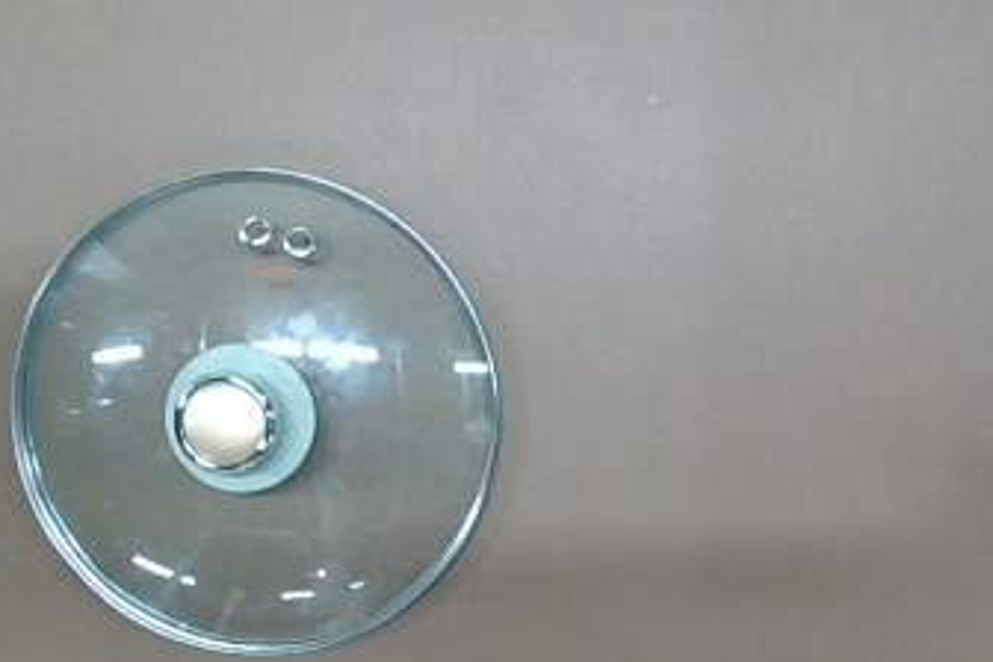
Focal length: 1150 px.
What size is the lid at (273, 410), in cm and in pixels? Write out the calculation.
Actual span ≈ 23.7 cm
Edge pixels: (13, 410), (497, 410)
Apparent span = 497 − 13 = 484 px
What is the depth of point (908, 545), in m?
0.566
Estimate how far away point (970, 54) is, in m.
0.543
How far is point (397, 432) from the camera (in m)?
0.560
